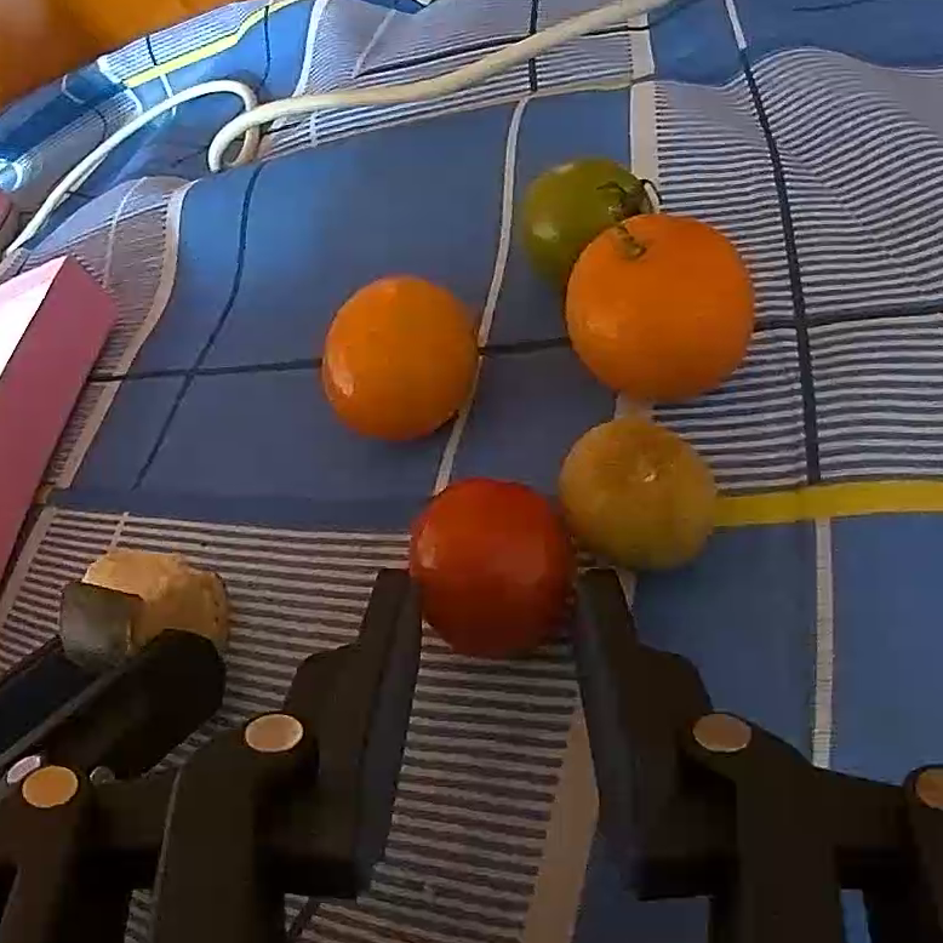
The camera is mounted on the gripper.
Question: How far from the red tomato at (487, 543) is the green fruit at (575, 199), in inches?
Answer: 3.4 in.

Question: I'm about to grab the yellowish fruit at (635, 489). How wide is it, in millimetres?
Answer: 28 mm.

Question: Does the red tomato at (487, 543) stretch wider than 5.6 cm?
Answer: No.

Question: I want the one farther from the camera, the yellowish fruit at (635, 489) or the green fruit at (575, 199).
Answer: The green fruit.

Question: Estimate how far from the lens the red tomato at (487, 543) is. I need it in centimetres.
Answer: 11.8 cm.

